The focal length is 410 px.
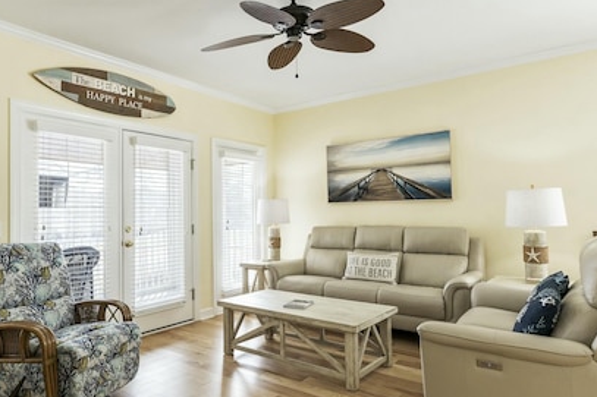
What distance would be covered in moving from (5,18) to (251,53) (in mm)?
1886

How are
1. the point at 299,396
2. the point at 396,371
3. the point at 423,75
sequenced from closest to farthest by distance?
1. the point at 299,396
2. the point at 396,371
3. the point at 423,75

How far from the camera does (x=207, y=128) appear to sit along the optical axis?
4.50 metres

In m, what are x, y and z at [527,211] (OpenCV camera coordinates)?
(1.72, 0.11, 3.37)

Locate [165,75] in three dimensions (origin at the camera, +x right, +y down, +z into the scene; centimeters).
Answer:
(-134, -122, 399)

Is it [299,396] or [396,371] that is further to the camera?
[396,371]

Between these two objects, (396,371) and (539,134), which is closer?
(396,371)

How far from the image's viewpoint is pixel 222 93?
15.3 feet

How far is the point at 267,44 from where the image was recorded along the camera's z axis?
11.4ft

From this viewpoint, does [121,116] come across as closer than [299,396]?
No

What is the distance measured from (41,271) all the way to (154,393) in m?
1.13

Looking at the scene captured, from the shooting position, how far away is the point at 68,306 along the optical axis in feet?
8.54

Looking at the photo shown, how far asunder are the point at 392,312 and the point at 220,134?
9.11 ft

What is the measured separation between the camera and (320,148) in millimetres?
5226

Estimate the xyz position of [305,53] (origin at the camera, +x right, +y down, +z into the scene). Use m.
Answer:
(0.04, -1.28, 3.74)

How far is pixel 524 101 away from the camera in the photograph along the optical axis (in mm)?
4127

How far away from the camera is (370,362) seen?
3.06m

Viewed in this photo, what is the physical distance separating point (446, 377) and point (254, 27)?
2641 millimetres

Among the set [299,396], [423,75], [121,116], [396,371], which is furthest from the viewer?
[423,75]

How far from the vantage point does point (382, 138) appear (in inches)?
188

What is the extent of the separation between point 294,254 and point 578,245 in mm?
2921

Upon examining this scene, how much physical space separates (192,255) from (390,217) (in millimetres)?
2255

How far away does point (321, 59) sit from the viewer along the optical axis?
12.7 ft
